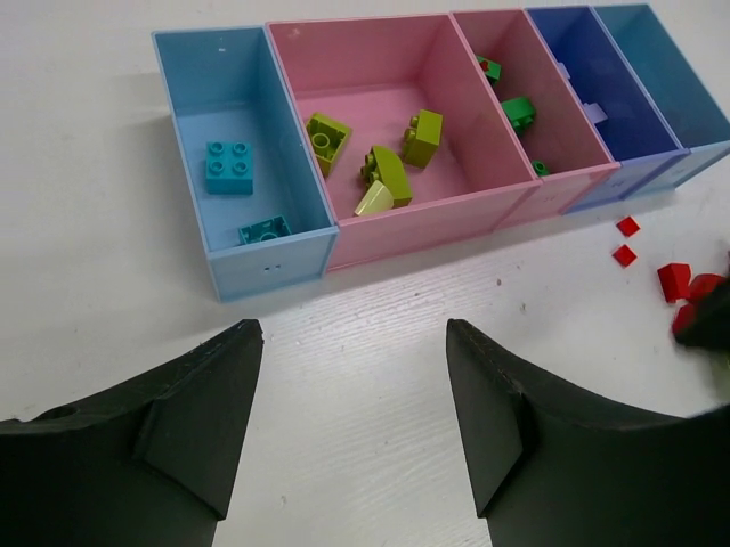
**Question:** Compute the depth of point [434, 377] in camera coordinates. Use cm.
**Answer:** around 31.2 cm

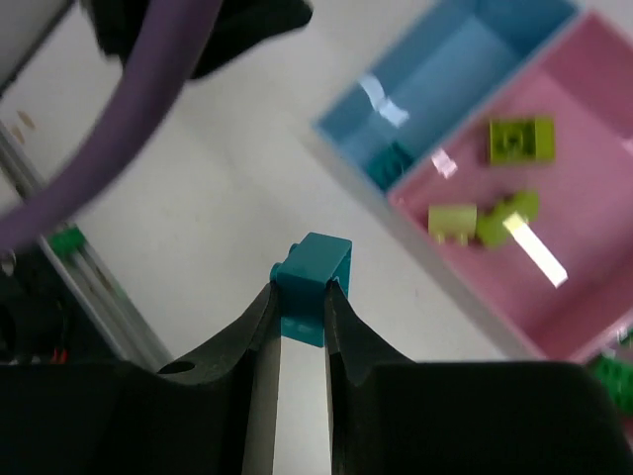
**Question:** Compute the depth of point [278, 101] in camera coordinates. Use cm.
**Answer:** around 35.5 cm

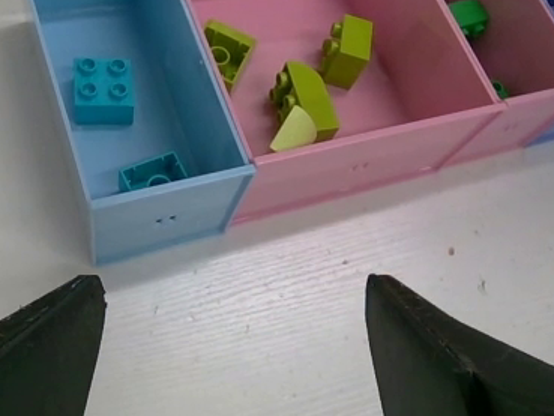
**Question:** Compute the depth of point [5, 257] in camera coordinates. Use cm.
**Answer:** around 28.6 cm

